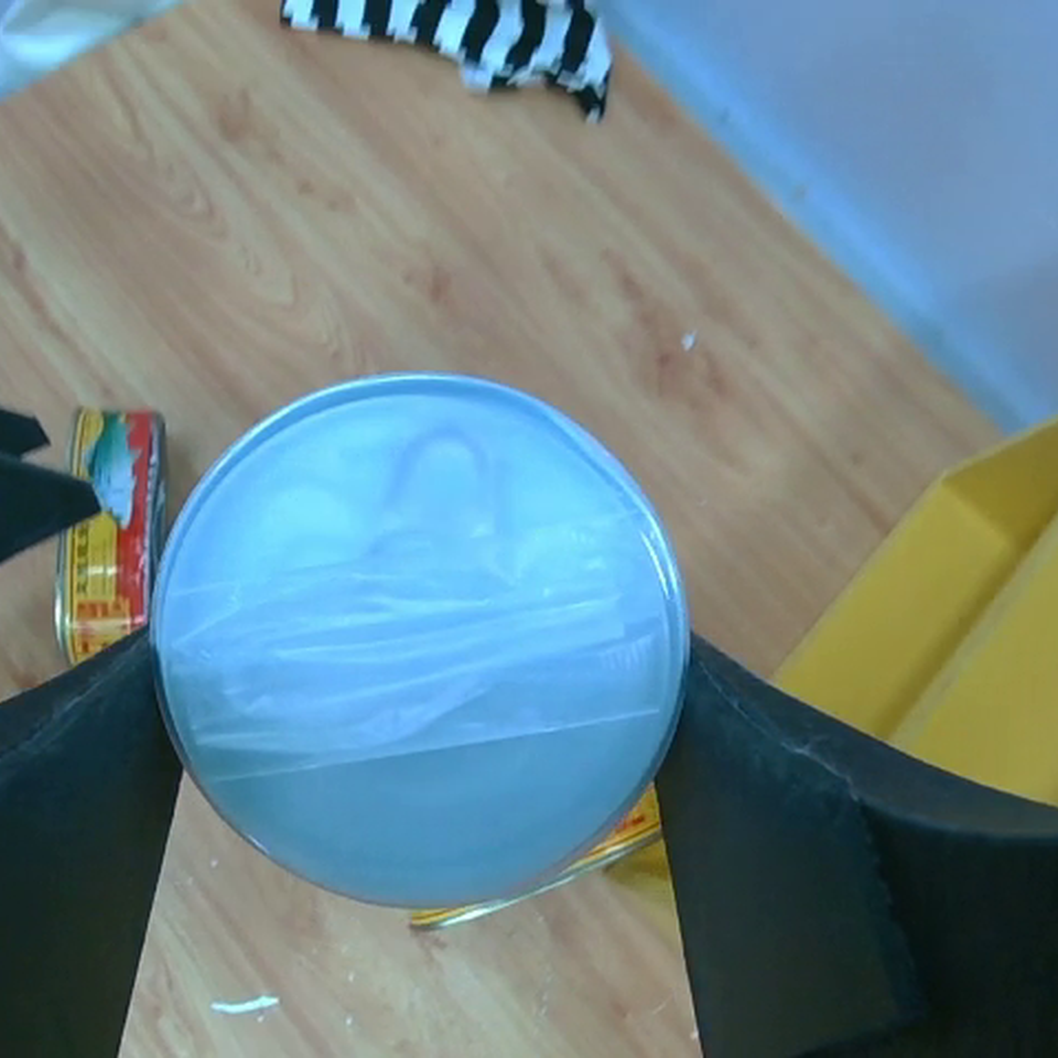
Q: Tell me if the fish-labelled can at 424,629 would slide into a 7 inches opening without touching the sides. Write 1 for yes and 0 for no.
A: 1
